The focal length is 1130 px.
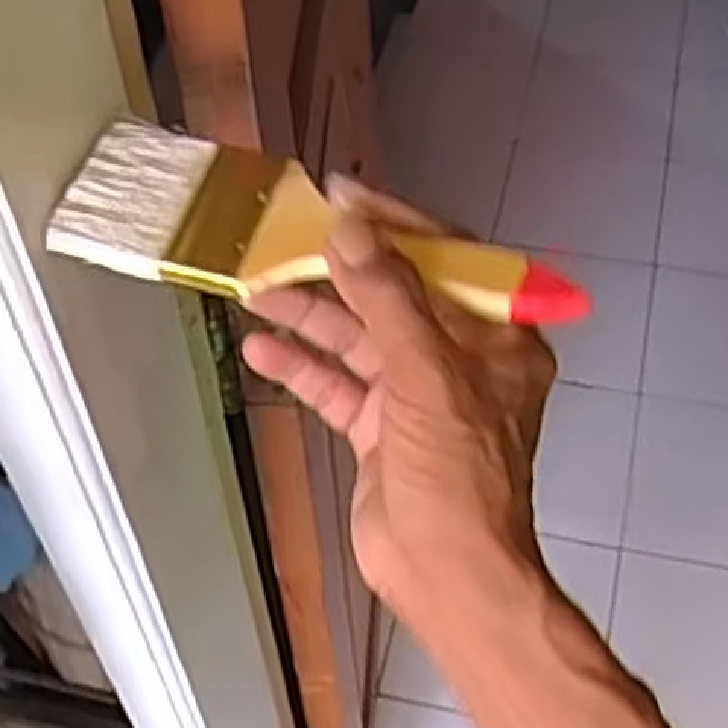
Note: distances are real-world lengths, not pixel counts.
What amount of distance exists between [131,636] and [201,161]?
294mm

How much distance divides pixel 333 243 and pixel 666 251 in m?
1.915

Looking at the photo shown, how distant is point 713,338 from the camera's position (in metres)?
2.117

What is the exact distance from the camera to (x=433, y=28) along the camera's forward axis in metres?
2.416

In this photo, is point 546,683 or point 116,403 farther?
point 116,403

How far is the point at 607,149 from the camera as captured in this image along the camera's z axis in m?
2.250

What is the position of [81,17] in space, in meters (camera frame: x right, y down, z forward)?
(-0.099, -0.121, 0.398)

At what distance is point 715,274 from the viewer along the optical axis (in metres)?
2.105

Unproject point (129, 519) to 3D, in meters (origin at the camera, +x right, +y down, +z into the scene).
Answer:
(-0.105, 0.070, 0.506)

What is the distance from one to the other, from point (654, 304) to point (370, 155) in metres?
1.035

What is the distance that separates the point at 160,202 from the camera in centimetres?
39.3

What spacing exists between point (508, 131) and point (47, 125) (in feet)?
6.510

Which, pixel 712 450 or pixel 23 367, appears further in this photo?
pixel 712 450

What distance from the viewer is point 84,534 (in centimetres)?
51.3

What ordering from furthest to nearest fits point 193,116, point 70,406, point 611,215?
point 611,215 > point 193,116 > point 70,406

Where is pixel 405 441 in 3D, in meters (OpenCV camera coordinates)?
(0.013, 0.024, 0.350)

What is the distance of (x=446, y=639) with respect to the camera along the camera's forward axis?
35.2cm

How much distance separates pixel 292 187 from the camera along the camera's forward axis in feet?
1.302

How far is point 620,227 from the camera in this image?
2.121 meters

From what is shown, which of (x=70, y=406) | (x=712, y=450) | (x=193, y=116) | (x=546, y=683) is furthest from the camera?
(x=712, y=450)

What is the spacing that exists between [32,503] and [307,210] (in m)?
0.206

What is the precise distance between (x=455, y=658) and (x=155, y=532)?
0.227 meters

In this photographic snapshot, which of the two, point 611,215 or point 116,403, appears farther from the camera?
point 611,215
